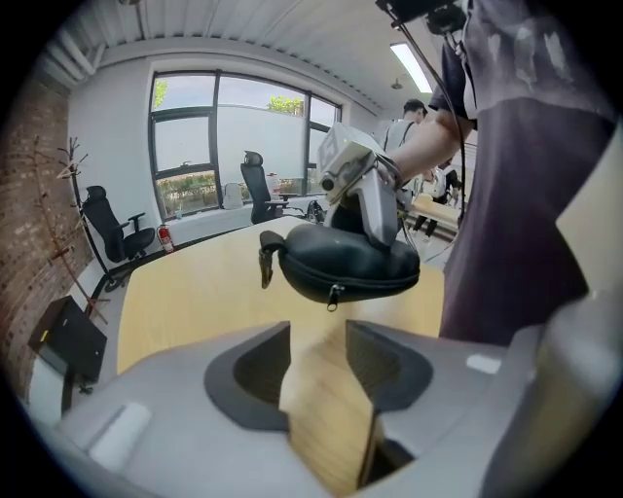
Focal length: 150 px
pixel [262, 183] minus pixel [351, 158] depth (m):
1.42
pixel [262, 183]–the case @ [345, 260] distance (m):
1.79
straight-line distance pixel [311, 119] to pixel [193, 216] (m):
2.73
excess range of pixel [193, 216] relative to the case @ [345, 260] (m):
1.63
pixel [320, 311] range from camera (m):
0.22
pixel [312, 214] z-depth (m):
2.54
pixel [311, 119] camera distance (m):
2.31
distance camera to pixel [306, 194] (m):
2.98
